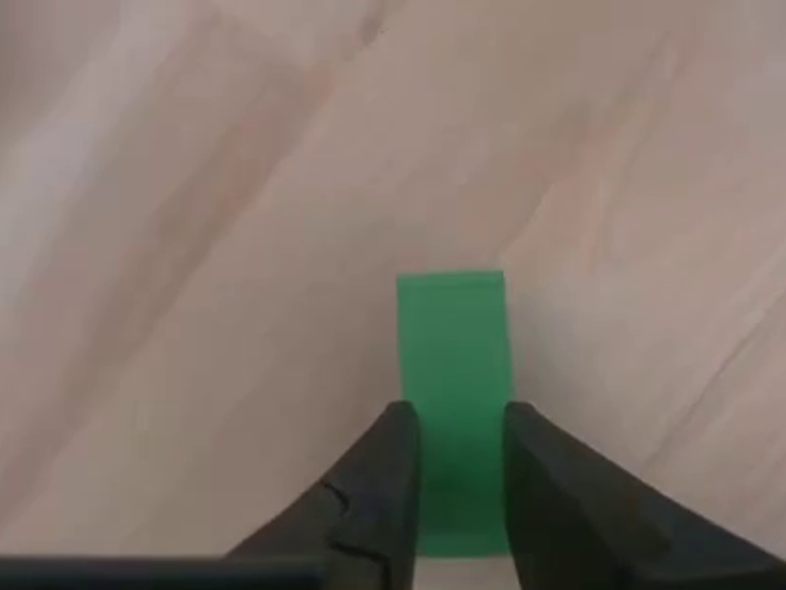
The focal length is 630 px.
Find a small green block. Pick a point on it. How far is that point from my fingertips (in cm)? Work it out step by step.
Where the fingertips would meet: pixel (454, 446), depth ≈ 10.9 cm
Small green block: pixel (452, 346), depth ≈ 11.0 cm
Forward = object depth - fingertip depth = 11.0 - 10.9 = 0.1 cm
Right of the fingertips ≈ 0.0 cm
Down from the fingertips ≈ -1.7 cm
Distance = √(forward² + right² + down²) = √(0.1² + 0.0² + (-1.7)²) = 1.7 cm
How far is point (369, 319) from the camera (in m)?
0.12
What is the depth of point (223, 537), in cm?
12.5
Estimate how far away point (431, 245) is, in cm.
12.3
